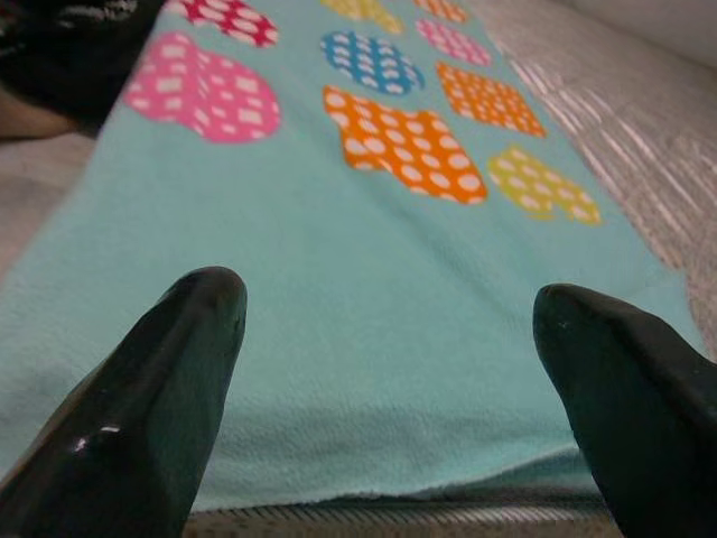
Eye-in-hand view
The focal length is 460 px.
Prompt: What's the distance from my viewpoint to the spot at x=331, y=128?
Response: Around 38.5 cm.

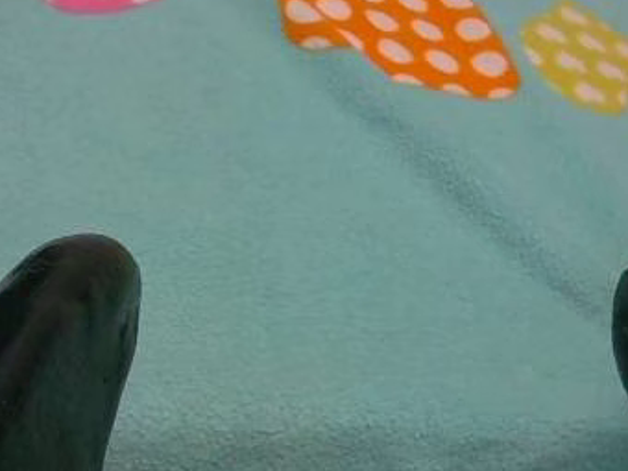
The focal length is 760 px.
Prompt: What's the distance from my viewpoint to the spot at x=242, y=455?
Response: Around 22.1 cm.

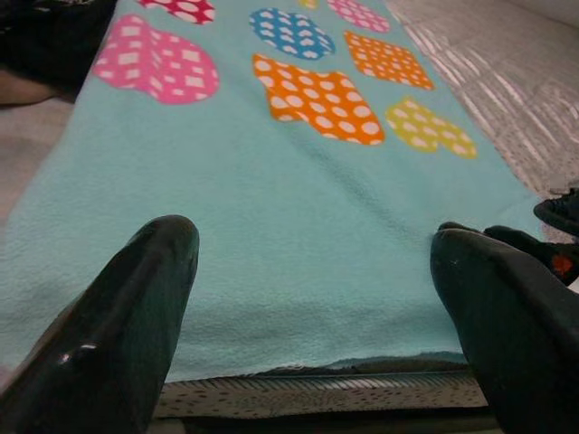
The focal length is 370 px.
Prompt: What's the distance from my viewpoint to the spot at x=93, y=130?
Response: Around 27.0 cm.

